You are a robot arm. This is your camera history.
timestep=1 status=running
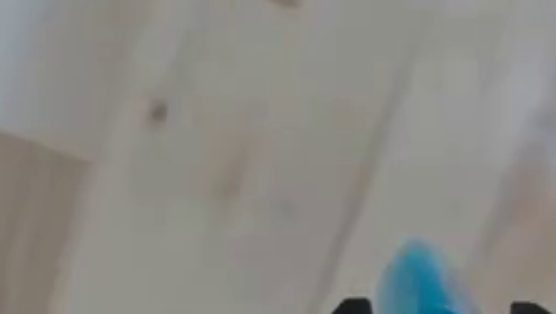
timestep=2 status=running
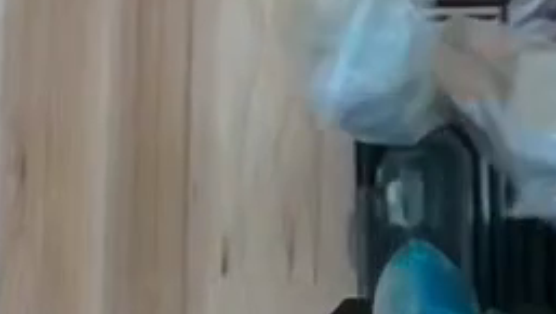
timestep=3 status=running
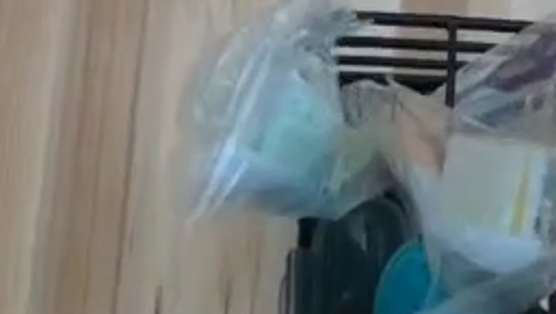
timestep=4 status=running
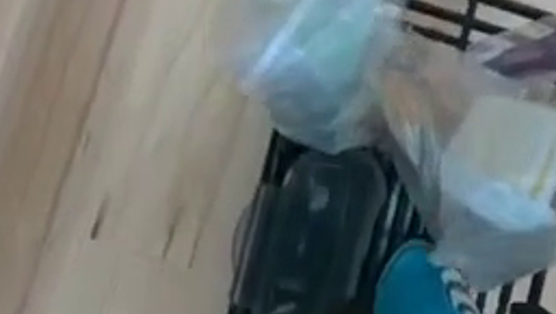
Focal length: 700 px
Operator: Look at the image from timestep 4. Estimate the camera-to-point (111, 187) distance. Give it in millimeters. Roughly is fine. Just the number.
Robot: 272
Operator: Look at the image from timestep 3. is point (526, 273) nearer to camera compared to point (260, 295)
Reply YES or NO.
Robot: YES
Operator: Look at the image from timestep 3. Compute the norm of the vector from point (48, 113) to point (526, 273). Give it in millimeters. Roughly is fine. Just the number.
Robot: 236
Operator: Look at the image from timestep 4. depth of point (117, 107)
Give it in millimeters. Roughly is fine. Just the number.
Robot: 273
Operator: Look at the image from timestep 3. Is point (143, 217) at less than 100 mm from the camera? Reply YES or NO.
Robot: NO
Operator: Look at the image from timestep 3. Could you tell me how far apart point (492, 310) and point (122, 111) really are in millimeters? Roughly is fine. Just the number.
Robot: 218
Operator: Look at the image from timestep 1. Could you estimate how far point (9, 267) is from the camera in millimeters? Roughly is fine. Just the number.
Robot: 267
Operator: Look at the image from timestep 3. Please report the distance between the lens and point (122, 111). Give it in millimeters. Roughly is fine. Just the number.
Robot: 286
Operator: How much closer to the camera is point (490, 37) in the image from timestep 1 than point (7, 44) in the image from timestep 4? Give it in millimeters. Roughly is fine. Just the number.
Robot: 40
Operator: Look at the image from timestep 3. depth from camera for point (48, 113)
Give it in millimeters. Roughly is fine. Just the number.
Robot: 289
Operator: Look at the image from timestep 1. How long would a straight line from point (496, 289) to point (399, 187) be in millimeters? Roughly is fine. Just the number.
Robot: 51
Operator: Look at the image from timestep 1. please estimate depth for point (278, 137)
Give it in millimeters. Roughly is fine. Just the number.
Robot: 248
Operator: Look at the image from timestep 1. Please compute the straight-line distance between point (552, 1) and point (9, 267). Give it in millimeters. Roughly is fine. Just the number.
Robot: 214
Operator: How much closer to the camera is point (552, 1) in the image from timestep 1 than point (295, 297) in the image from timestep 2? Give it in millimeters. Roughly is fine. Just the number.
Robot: 53
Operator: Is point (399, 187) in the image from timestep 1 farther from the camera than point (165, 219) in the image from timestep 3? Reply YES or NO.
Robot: NO
